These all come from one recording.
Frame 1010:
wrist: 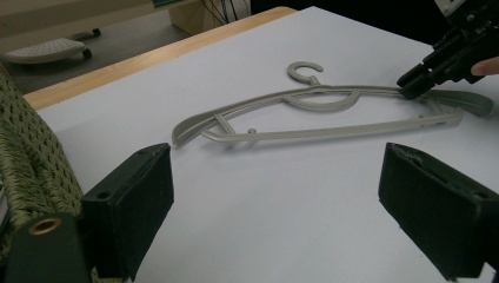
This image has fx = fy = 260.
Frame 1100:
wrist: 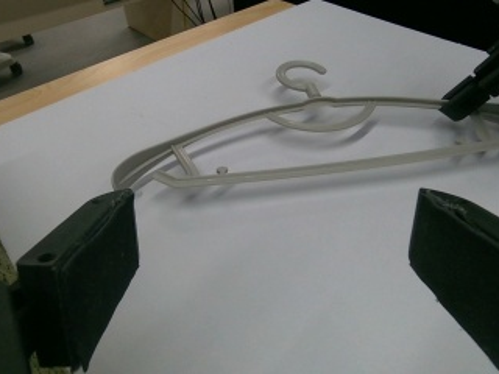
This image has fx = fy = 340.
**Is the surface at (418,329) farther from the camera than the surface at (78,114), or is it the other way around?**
surface at (78,114)

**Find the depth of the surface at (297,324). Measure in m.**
0.225

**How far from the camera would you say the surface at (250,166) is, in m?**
0.329

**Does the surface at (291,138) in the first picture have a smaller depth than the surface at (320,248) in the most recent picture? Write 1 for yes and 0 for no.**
0

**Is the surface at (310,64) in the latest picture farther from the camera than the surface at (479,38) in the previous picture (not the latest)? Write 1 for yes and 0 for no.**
1

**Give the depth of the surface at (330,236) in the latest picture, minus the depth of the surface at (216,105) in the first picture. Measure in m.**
-0.093

